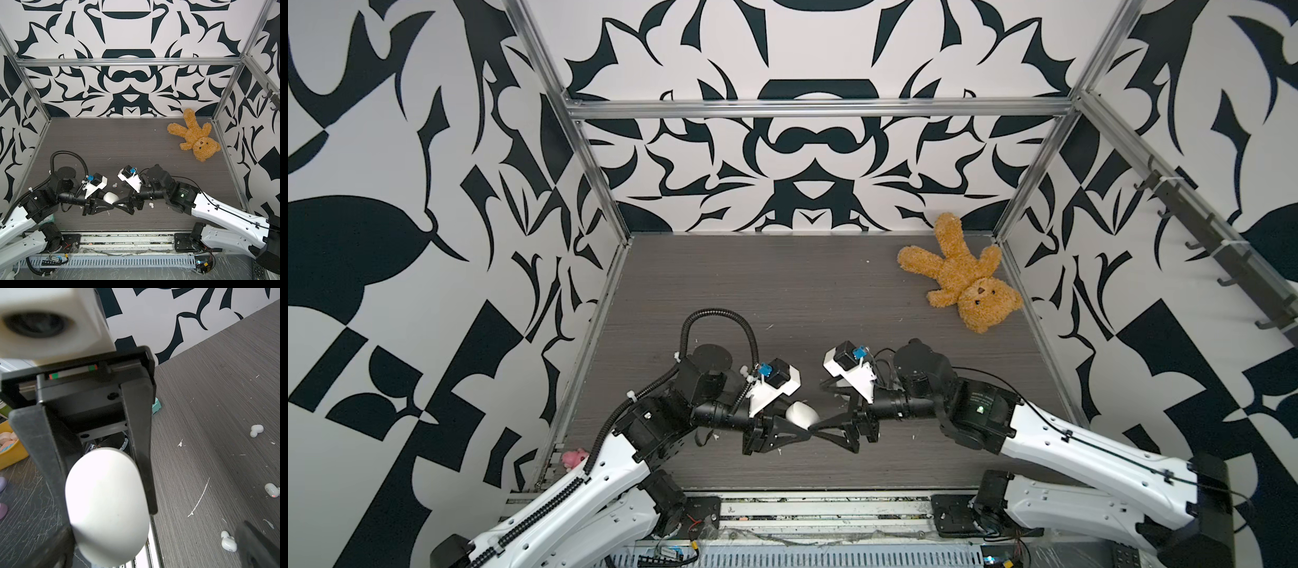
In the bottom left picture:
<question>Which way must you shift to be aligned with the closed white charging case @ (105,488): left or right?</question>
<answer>That's left.</answer>
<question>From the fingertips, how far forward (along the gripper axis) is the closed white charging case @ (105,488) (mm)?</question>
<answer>6 millimetres forward.</answer>
